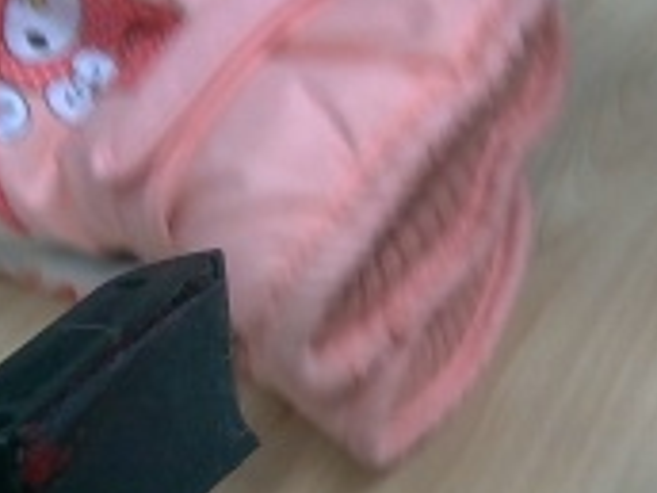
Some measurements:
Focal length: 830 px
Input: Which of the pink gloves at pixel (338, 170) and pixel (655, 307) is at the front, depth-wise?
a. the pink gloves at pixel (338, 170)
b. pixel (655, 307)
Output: a.
